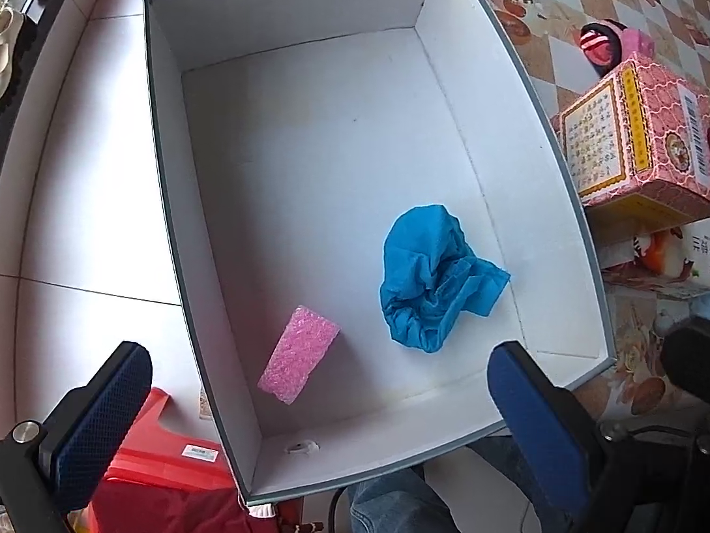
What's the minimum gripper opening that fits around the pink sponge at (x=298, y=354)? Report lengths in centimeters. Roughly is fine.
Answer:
2 centimeters
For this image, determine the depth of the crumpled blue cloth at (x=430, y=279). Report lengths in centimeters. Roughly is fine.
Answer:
22 centimeters
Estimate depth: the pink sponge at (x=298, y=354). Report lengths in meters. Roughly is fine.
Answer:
0.19 meters
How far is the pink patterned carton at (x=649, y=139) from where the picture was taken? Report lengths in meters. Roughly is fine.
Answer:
0.14 meters
